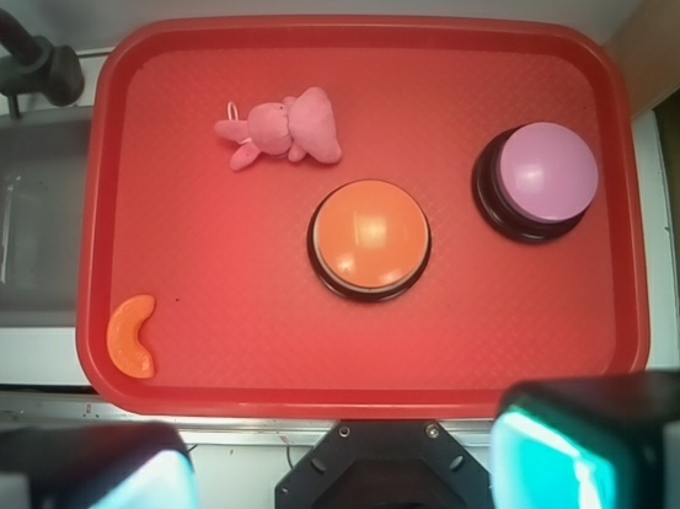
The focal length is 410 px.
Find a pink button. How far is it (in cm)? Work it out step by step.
Location: (547, 171)
Edge pixels: (530, 125), (565, 219)
Apparent size = √((565 − 530)² + (219 − 125)²) = 100 px
True size ≈ 7.0 cm
Distance from the camera = focal length × true size / apparent size = 410 × 7.0 / 100 = 28.7 cm
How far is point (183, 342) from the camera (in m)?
0.293
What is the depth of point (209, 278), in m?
0.297
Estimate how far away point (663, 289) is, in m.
0.305
